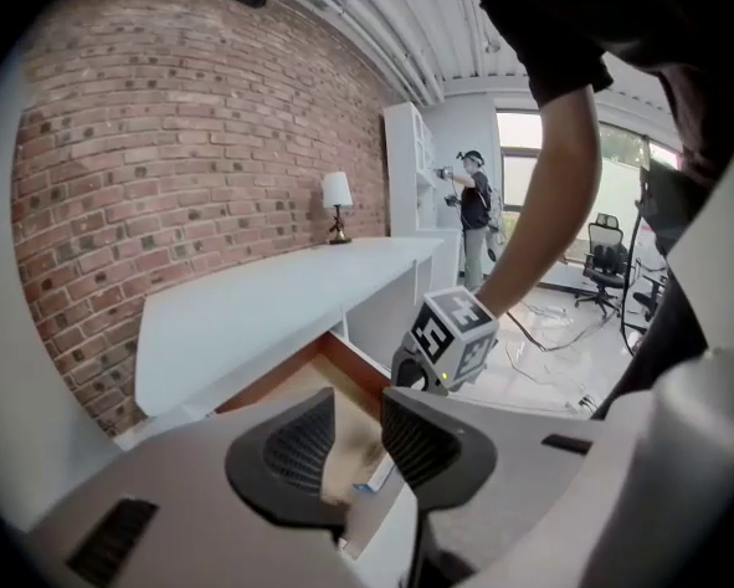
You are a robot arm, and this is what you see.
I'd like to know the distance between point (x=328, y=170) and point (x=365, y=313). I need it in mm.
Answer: 892 millimeters
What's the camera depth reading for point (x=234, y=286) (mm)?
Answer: 423 millimeters
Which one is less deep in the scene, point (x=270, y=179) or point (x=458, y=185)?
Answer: Point (x=270, y=179)
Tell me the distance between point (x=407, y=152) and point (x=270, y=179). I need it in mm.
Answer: 1224 millimeters
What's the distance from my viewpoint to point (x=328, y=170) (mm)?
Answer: 1010 millimeters
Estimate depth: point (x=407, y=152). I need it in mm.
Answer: 1368 millimeters
